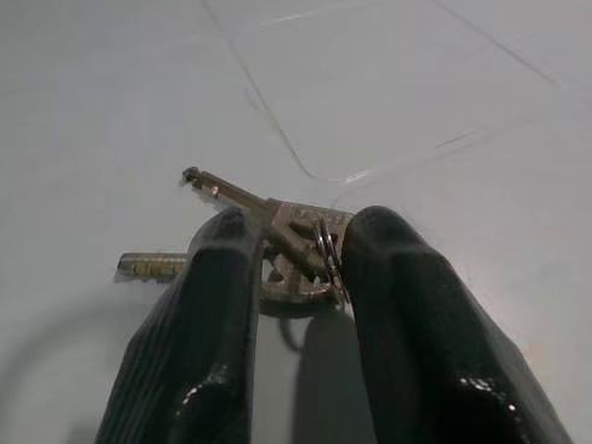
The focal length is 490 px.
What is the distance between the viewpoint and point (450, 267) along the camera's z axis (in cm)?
7.9

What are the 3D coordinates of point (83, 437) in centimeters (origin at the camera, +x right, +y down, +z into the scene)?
(-4.1, 4.1, 9.3)

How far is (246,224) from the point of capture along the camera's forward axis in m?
0.099

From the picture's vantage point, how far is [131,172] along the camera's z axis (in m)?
0.149

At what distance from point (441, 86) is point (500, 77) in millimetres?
25

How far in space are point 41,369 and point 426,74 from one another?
0.166 meters

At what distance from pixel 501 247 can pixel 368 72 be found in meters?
0.098

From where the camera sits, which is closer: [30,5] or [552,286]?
[552,286]

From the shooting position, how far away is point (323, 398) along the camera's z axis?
9.6cm

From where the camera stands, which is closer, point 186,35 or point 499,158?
point 499,158

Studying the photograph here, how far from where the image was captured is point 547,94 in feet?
0.600

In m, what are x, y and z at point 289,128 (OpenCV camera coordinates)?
(-0.002, -0.032, 0.167)

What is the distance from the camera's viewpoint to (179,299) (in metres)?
0.070

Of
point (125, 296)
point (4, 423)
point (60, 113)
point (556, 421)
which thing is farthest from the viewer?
point (60, 113)

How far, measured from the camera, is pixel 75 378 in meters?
0.101

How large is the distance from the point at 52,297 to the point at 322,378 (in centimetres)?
6.7

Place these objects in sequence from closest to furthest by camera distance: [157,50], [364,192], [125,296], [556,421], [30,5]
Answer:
[556,421]
[125,296]
[364,192]
[157,50]
[30,5]

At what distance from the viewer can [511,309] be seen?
0.371ft

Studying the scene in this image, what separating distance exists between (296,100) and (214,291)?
12.4 cm

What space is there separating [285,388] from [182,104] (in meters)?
0.118

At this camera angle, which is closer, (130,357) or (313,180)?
(130,357)

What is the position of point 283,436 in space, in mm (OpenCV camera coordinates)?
(-2, 39, 91)

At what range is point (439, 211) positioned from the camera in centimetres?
13.5
